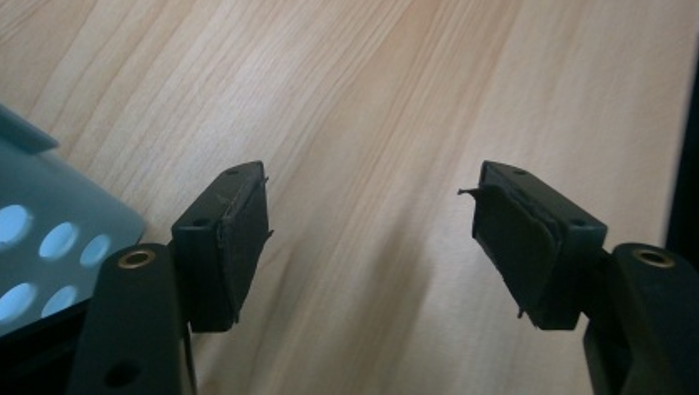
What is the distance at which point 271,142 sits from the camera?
135 mm

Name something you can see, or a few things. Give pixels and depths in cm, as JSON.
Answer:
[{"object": "basket", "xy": [45, 239], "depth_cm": 7.9}]

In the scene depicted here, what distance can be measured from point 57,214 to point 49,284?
0.065 ft

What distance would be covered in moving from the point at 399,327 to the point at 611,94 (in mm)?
136

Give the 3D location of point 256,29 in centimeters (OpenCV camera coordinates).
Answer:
(-3.9, -7.0, 15.0)

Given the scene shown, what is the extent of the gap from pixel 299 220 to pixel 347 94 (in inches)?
2.16

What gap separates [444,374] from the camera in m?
0.12

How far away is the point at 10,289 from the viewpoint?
75 mm

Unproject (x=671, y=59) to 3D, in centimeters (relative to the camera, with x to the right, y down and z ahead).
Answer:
(14.7, -6.3, 16.5)

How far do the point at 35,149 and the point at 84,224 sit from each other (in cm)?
2.7

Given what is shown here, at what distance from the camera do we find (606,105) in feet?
0.51

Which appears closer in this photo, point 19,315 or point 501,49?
point 19,315

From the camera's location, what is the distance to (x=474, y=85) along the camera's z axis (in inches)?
5.93

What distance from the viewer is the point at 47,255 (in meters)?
0.08

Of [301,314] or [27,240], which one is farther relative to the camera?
[301,314]

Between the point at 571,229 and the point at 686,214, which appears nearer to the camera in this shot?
the point at 571,229

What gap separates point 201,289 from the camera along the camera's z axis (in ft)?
0.24

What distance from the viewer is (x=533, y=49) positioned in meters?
0.16
